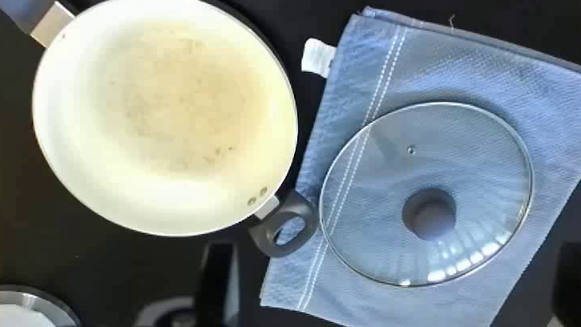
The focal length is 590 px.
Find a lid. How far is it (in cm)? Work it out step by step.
Location: (425, 193)
Edge pixels: (321, 194), (531, 194)
Size in the image = 531 - 321 = 210 px
Physical size ≈ 26.1 cm
Depth = focal length · physical size / size in the image = 590 · 26.1 / 210 = 73.3 cm
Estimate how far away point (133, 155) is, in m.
0.69
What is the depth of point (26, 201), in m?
0.72
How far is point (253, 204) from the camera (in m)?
0.66
